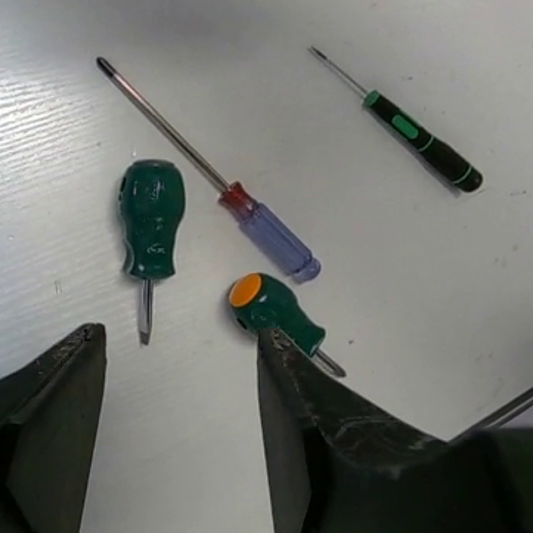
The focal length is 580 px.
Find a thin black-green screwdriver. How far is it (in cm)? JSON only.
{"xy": [445, 161], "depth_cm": 38.0}
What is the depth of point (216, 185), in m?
0.33
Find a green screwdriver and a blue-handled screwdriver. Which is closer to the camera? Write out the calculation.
Green screwdriver: pixel (154, 186), depth ≈ 29.0 cm
Blue-handled screwdriver: pixel (262, 225), depth ≈ 33.3 cm
Comparison: 29.0 < 33.3
Closer: green screwdriver
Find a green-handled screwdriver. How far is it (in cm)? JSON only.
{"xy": [262, 301], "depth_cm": 31.6}
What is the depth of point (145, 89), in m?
0.32
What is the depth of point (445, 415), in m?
0.40
